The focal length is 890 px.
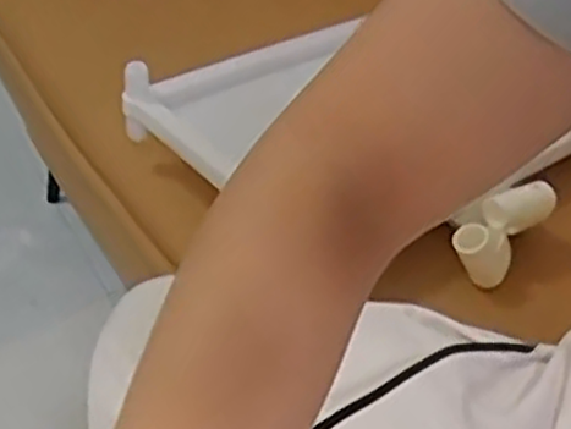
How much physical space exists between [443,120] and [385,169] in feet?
0.076

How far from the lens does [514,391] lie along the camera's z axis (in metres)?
0.468

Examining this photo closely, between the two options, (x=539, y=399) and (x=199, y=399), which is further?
(x=539, y=399)

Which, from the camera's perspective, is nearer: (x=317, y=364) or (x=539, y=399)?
(x=317, y=364)

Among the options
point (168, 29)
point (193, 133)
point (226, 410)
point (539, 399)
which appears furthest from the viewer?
point (168, 29)

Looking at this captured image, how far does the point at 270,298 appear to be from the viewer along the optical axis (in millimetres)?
273

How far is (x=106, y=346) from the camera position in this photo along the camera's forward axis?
1.983 ft

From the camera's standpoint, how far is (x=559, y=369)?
0.467 metres

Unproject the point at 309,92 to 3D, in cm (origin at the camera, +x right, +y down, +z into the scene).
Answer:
(0.8, -4.2, 30.1)

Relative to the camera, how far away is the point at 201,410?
263 mm

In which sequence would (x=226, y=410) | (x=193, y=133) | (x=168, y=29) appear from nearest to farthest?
1. (x=226, y=410)
2. (x=193, y=133)
3. (x=168, y=29)

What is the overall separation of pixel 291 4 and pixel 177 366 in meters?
1.210

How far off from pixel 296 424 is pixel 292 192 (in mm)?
72

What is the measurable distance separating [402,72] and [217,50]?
1113mm

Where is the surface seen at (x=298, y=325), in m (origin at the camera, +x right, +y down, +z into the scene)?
(0.004, 0.034, 0.275)

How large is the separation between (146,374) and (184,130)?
57.0 centimetres

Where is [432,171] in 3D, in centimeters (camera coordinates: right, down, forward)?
(4.6, -1.3, 27.9)

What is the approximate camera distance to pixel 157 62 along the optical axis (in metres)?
1.291

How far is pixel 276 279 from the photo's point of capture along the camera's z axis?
0.901 feet

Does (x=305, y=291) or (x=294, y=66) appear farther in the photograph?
(x=294, y=66)

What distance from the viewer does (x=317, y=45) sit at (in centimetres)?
91.4

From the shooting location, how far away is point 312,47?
0.907 meters

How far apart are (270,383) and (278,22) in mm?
1200
